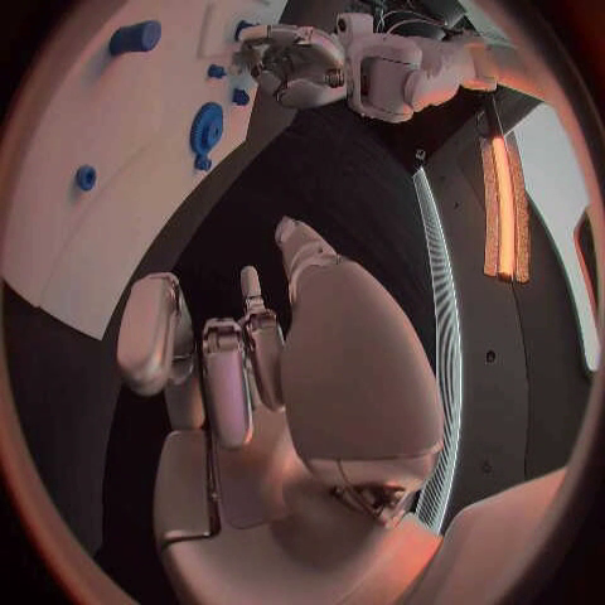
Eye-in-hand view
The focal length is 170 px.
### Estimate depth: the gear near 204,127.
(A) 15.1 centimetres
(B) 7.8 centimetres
A

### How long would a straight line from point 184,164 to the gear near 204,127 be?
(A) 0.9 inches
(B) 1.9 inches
B

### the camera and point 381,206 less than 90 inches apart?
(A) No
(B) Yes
B

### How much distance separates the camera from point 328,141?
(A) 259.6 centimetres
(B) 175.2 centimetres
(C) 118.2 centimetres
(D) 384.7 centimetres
C

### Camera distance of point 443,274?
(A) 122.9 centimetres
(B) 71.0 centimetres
A

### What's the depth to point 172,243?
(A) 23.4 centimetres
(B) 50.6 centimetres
A

